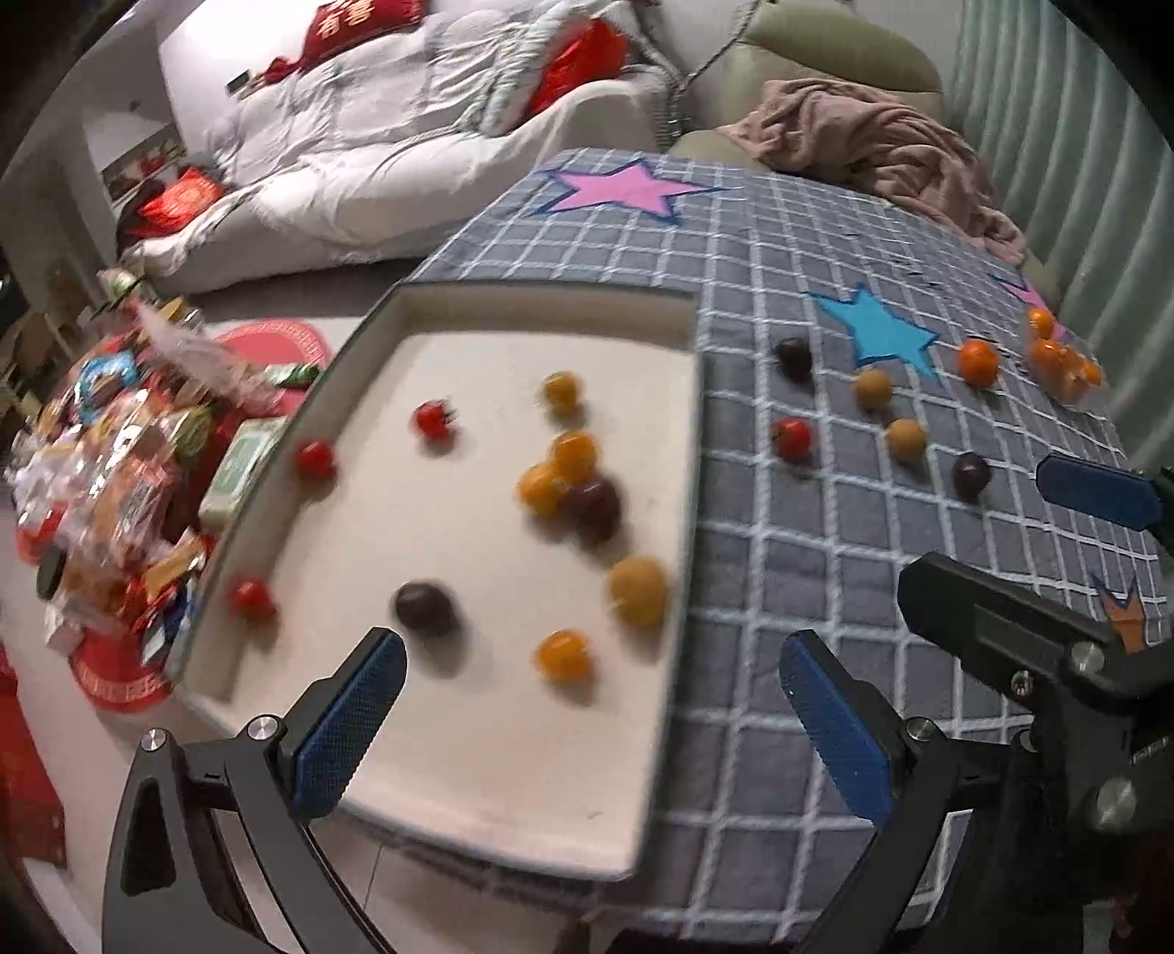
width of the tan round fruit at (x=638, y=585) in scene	0.022 metres
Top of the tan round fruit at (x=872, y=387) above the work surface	0.020 metres
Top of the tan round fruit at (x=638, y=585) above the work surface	0.026 metres
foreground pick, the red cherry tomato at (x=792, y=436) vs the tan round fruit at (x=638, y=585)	the tan round fruit
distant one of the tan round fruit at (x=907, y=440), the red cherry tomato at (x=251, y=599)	the tan round fruit
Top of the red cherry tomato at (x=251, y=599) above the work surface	0.026 metres
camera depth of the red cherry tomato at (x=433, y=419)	0.227 metres
